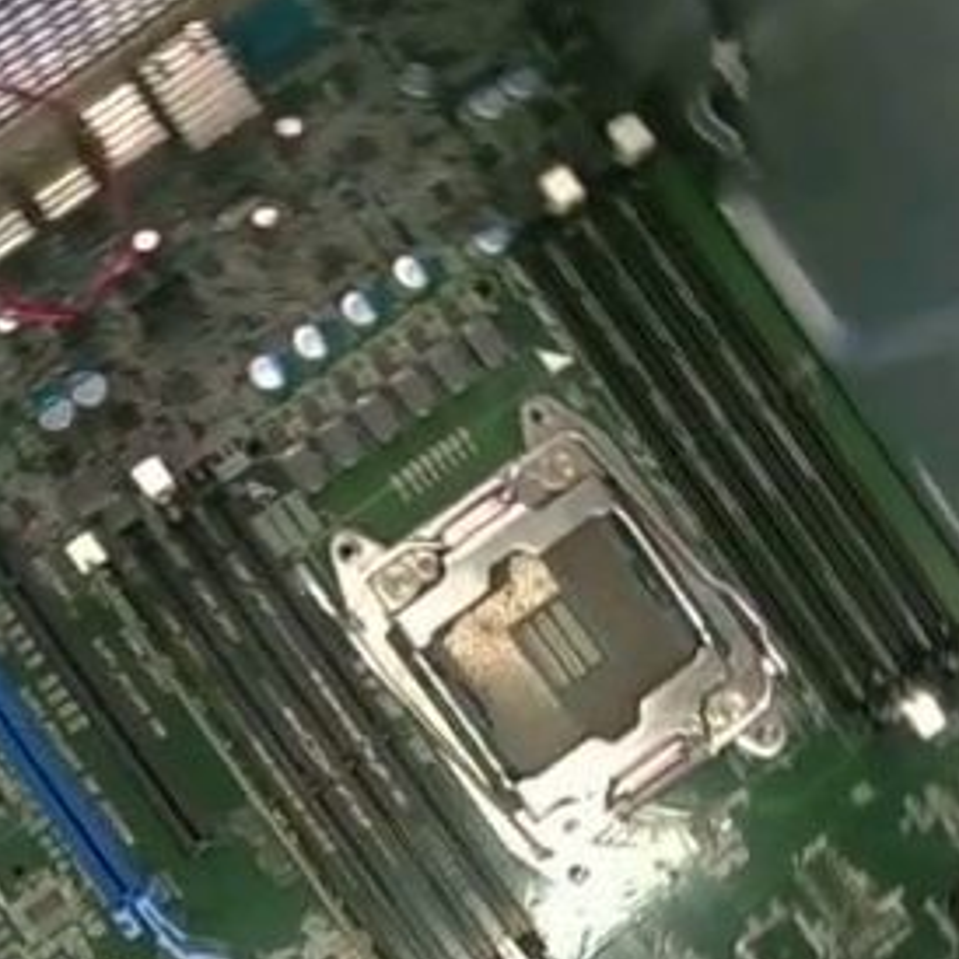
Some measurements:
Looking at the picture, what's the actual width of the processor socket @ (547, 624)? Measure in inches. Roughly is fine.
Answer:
3 inches
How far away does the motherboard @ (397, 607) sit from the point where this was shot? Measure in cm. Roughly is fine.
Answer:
32 centimetres
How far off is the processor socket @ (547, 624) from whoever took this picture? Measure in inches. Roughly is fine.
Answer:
13 inches
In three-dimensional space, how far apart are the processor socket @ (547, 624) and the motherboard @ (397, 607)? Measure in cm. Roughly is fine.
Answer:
4 centimetres
